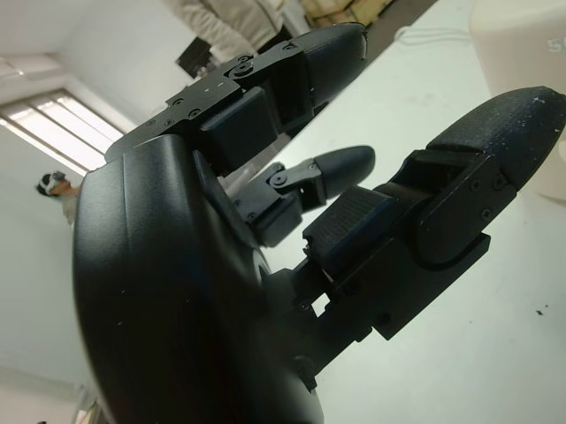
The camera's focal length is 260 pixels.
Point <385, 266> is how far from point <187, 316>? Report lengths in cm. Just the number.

4.9

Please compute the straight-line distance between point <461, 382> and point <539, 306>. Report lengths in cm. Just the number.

6.9

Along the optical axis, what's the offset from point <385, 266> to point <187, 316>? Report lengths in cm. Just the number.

-2.1

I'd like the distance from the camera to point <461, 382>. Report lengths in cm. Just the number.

16.8

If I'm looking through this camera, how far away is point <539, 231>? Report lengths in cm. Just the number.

18.6

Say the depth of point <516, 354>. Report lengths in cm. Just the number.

15.8

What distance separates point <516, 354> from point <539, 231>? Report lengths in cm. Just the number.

8.9

